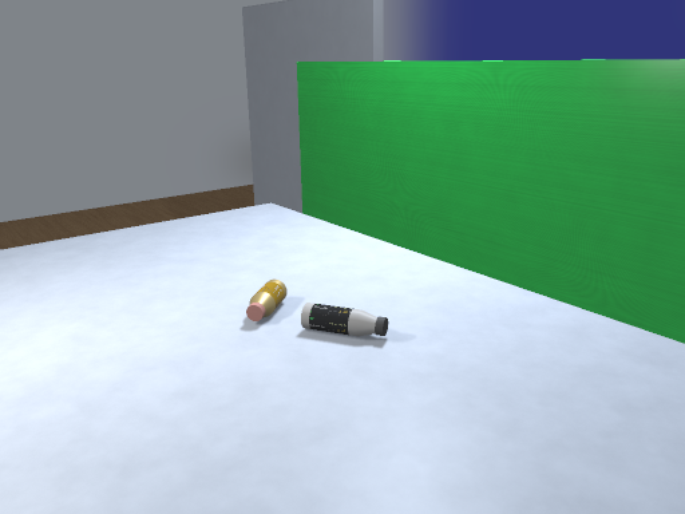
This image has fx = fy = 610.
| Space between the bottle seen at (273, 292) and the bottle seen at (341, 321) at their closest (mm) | 69 |
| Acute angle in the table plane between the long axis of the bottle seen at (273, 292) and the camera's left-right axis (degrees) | 77 |
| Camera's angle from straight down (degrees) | 72 |
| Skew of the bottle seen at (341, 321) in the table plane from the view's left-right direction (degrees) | 22 |
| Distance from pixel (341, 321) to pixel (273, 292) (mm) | 163 |
